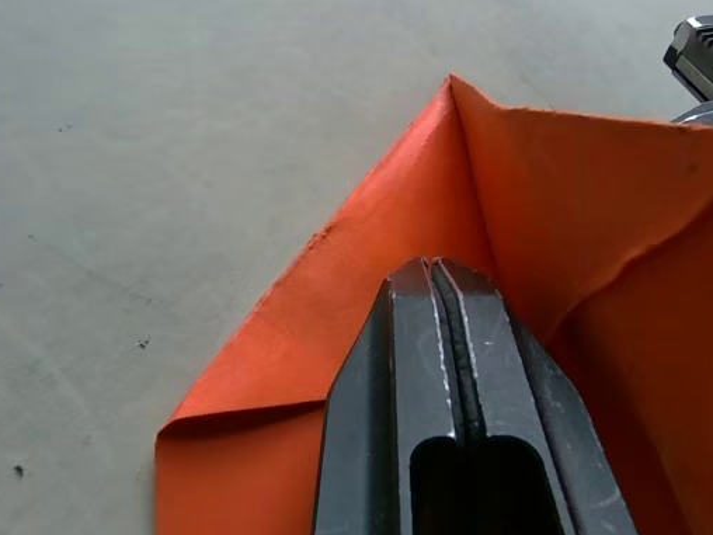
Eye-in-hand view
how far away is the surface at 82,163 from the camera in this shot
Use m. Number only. 0.09
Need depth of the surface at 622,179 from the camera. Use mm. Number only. 67
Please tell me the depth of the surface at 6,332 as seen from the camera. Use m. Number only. 0.08
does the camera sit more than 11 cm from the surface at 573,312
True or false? false
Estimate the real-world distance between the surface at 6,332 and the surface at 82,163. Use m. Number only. 0.03
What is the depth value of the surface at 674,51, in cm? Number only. 15
